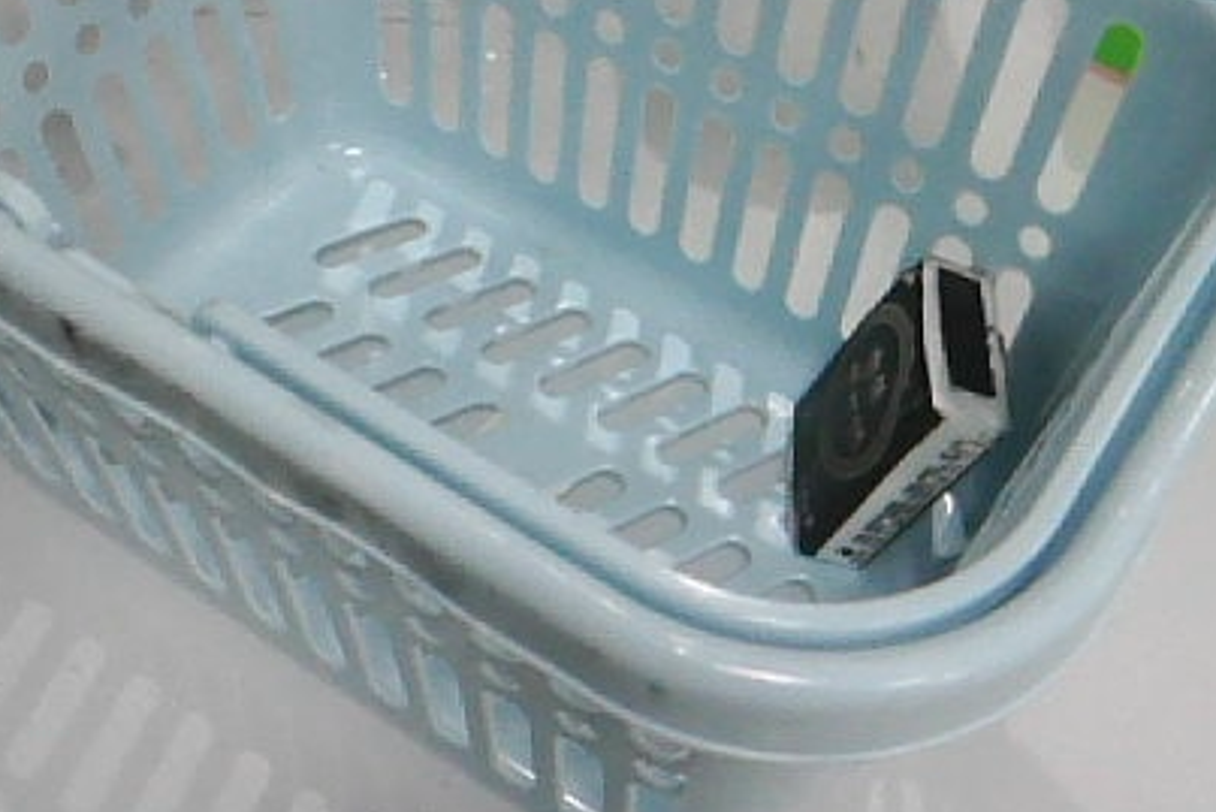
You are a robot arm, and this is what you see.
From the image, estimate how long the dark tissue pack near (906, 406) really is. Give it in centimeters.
8.3 centimeters.

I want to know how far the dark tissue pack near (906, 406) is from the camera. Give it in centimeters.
37.5 centimeters.

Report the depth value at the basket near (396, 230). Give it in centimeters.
48.5 centimeters.

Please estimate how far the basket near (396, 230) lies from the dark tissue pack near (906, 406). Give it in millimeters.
195 millimeters.

